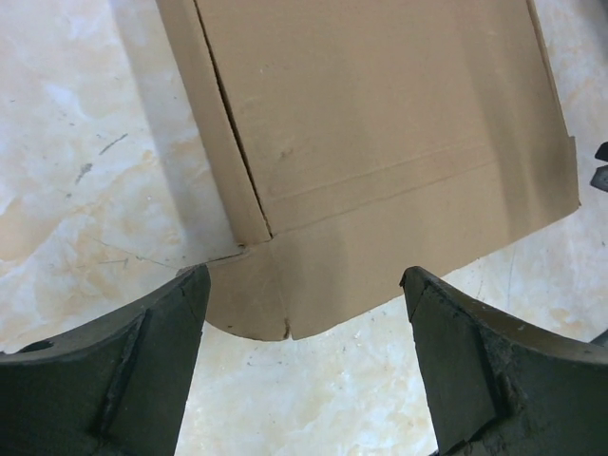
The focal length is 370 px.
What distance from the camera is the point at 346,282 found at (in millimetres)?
202

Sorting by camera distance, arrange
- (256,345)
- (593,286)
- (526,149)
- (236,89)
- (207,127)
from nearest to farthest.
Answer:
(236,89) < (207,127) < (256,345) < (526,149) < (593,286)

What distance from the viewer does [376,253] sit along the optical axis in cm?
20.9

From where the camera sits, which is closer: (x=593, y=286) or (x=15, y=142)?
(x=15, y=142)

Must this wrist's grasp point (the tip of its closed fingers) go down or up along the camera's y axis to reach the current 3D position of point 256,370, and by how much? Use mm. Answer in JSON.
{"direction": "down", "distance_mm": 72}

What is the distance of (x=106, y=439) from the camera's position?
0.249 ft

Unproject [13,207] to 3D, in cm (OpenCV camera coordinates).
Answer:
(-15.5, -1.1, 19.3)

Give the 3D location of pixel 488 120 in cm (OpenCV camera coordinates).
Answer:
(12.2, -7.3, 24.9)

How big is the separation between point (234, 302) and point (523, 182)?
8.50 inches

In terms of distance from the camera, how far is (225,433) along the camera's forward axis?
0.226 metres

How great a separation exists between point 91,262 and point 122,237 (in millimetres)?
21

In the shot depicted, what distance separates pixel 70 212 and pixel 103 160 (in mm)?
34

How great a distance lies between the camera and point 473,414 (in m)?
0.089

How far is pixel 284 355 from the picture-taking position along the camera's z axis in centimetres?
24.5

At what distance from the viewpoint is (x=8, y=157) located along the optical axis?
0.635ft

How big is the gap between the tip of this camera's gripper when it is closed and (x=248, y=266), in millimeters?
45

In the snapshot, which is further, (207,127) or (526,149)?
(526,149)

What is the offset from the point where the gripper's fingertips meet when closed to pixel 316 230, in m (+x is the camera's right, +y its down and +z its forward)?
(0.003, -0.018, 0.044)

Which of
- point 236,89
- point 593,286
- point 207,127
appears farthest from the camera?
point 593,286

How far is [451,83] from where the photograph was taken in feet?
0.782

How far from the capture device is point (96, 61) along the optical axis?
214 millimetres

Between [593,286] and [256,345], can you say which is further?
[593,286]

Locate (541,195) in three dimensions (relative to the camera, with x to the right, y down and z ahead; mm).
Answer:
(170, -25, 270)

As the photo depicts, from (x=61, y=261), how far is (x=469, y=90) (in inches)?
10.57

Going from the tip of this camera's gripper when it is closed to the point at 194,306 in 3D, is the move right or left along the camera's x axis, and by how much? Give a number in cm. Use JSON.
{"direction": "left", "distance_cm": 4.1}

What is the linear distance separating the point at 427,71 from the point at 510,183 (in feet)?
0.319
